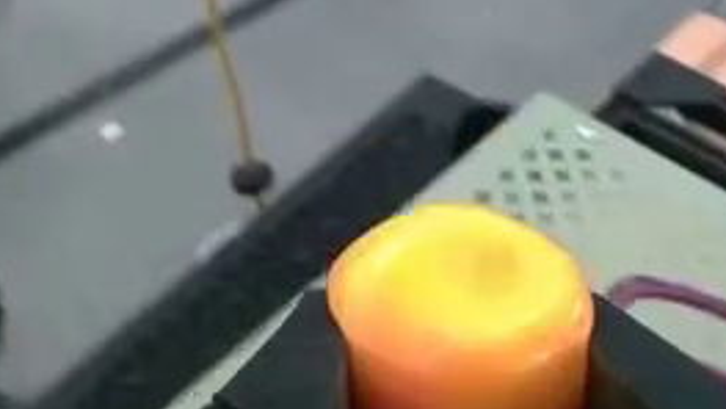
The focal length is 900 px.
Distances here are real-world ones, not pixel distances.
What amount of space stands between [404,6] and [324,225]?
1264mm

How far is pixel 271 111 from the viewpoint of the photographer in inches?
70.00

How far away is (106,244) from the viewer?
5.065ft

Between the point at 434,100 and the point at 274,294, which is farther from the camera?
the point at 434,100

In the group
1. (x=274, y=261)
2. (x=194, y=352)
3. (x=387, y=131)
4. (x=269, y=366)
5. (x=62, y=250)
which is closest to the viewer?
(x=269, y=366)

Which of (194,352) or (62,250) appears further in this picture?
(62,250)

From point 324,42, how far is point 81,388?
1296 mm

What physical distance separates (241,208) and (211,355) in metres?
0.854

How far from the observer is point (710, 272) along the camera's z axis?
0.317m

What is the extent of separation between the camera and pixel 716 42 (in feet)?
2.177

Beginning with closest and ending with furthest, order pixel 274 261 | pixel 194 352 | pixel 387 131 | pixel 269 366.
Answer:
pixel 269 366
pixel 194 352
pixel 274 261
pixel 387 131

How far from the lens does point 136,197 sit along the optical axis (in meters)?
1.621

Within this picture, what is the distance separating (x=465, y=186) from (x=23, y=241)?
4.439ft

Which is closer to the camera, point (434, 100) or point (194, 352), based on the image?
point (194, 352)

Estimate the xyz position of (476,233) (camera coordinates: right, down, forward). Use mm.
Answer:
(12, 3, 98)

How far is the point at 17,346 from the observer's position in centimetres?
140.1

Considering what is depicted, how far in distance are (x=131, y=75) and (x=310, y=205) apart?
3.548 ft

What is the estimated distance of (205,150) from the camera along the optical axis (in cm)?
170.4

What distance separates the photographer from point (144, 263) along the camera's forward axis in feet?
4.986

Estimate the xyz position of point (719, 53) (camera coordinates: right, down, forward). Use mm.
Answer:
(265, -112, 655)

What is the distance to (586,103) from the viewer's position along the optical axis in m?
1.846

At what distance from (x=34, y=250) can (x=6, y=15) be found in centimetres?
69.4

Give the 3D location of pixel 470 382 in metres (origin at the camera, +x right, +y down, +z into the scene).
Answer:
(0.011, 0.017, 0.088)
